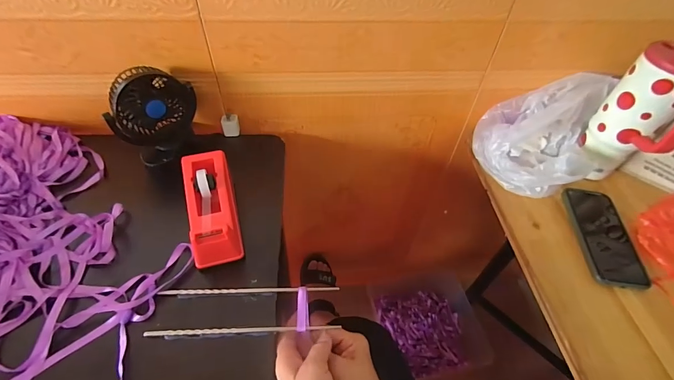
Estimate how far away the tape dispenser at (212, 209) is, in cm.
47.2
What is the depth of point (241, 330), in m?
0.401
